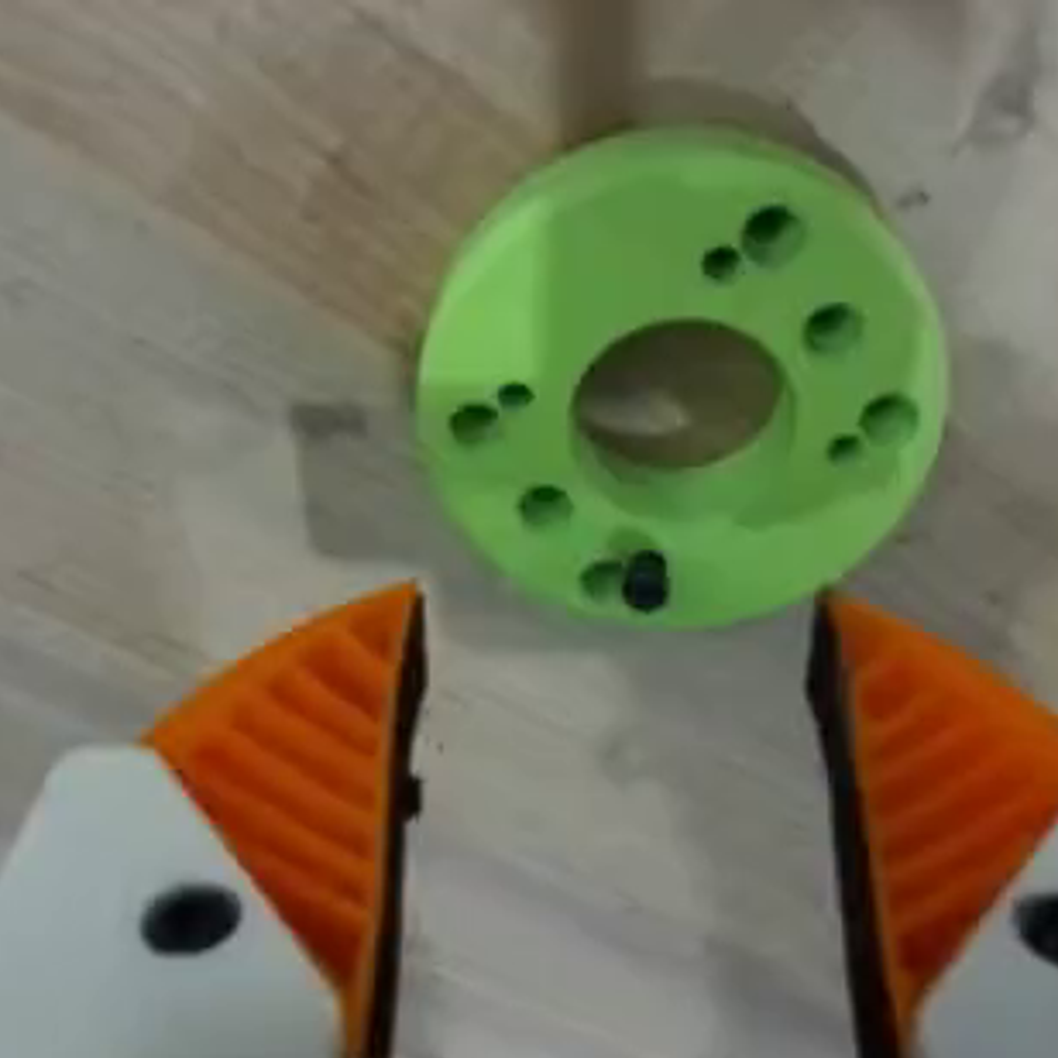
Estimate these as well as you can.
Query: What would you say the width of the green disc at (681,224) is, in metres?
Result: 0.088
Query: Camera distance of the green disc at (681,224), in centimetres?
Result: 19.0
